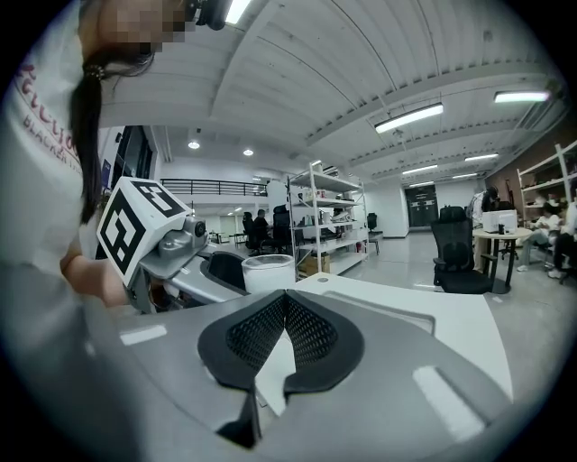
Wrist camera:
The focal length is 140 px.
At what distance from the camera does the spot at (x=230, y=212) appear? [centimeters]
739.9 centimeters

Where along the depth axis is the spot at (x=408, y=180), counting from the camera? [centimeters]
448.8 centimeters

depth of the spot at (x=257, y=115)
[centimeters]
173.3 centimeters

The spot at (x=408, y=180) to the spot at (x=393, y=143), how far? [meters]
3.170 meters

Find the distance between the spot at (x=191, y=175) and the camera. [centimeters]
568.7 centimeters

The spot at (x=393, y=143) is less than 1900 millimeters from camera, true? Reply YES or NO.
NO

